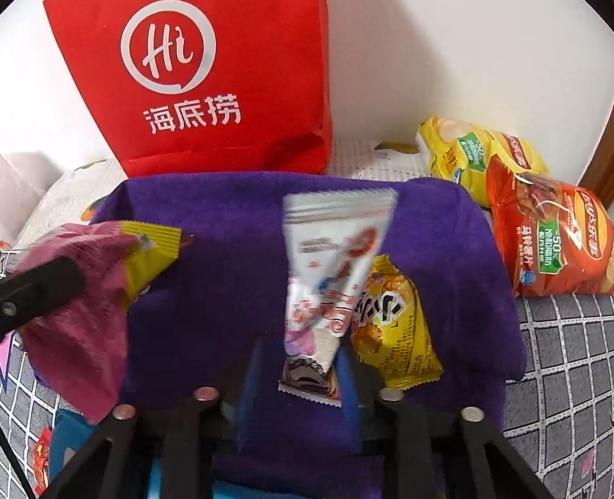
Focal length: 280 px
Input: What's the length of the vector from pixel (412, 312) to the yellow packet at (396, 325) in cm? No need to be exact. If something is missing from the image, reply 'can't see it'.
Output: 1 centimeter
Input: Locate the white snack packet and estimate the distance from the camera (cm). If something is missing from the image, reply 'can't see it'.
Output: (329, 272), 9 centimeters
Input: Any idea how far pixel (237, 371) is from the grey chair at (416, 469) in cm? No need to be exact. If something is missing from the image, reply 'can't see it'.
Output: can't see it
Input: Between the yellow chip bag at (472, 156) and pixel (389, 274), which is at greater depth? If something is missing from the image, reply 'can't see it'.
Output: the yellow chip bag at (472, 156)
